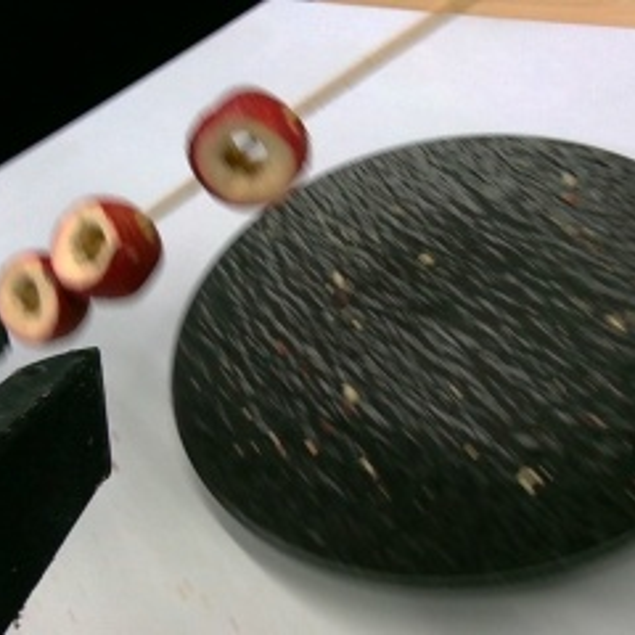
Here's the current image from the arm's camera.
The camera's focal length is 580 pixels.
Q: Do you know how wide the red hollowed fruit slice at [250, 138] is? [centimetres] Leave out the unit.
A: 2.8
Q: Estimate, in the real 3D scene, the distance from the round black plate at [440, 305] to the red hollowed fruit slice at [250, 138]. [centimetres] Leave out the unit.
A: 11.3
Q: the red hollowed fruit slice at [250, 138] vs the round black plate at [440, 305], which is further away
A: round black plate
